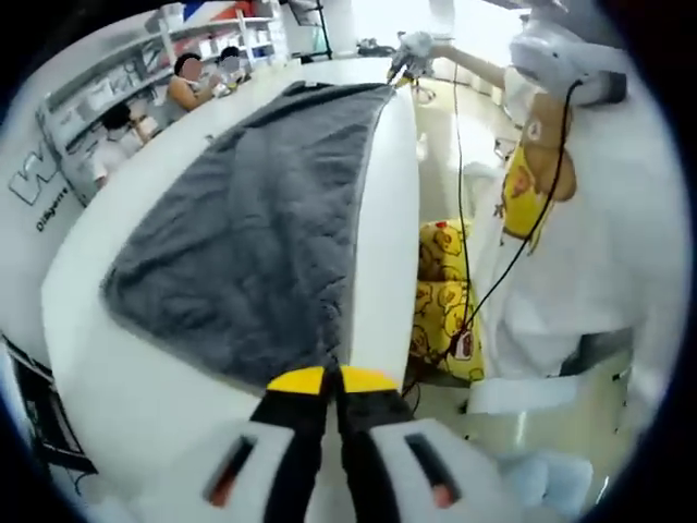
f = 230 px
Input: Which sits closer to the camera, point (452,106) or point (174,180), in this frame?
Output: point (174,180)
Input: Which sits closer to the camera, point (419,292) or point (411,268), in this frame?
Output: point (411,268)
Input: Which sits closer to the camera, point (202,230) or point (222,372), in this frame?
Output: point (222,372)
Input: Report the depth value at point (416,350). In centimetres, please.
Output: about 39.1 cm
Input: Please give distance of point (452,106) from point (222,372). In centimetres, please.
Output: about 408.5 cm
